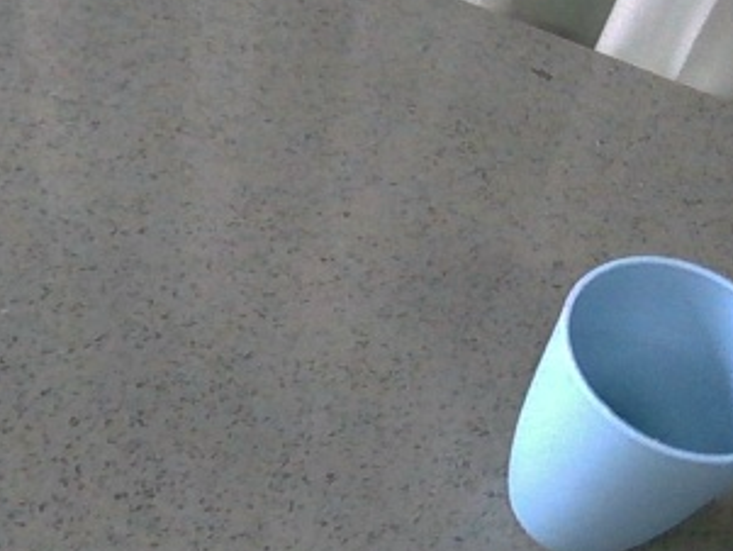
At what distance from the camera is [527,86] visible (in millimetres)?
553

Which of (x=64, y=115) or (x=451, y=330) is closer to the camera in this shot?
(x=451, y=330)

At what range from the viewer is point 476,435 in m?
0.39

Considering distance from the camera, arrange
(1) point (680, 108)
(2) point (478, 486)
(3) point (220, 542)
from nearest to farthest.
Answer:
(3) point (220, 542), (2) point (478, 486), (1) point (680, 108)

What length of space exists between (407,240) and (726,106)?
225 mm

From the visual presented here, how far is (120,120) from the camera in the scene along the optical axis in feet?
1.59

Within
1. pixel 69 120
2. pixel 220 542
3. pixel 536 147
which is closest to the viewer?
pixel 220 542

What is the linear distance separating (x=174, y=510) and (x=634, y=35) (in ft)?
1.26

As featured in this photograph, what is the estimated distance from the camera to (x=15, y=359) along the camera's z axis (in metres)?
0.38

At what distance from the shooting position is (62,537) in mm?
332

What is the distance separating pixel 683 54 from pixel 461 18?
12.6 cm

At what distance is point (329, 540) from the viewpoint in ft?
1.14

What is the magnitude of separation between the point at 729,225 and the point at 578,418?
0.25 m

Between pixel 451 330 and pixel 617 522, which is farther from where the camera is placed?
pixel 451 330

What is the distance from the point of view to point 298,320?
0.41m

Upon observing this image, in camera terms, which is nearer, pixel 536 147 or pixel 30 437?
pixel 30 437

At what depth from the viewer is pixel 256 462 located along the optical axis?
36.6 cm

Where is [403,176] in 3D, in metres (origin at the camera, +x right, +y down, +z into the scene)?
(0.017, -0.047, 0.487)

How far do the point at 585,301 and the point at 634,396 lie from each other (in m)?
0.06

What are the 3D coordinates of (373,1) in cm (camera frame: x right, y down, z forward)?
(0.3, -15.9, 58.6)

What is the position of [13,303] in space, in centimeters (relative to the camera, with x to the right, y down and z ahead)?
(-14.8, 1.2, 39.8)

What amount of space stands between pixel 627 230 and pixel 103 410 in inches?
10.49

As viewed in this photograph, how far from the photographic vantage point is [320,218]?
18.06 inches
